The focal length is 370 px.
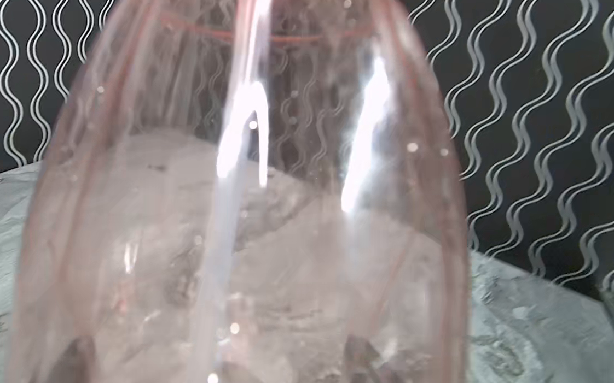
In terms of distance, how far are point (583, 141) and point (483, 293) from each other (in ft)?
0.724

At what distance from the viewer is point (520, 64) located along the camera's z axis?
528 mm

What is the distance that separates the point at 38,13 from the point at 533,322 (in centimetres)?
67.2

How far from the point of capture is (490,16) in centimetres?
51.8

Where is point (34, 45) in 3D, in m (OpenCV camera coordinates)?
(-0.344, -0.173, 0.391)

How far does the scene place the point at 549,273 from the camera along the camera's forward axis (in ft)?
2.004

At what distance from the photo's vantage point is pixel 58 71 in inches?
17.07

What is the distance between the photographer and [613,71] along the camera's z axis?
0.507 m

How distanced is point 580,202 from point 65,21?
2.337 ft

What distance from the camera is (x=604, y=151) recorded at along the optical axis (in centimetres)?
54.0

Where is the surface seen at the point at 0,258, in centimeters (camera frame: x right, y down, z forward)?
(-28.8, 6.2, 29.9)

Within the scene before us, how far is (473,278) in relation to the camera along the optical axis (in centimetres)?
52.2

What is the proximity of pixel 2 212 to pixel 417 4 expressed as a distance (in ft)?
1.921

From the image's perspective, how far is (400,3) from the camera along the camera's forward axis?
21.38 inches

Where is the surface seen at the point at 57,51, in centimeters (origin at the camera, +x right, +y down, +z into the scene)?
(-33.4, -17.6, 42.2)

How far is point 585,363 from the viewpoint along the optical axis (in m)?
0.452

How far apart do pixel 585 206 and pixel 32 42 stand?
2.416 feet

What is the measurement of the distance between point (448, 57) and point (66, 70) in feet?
1.747
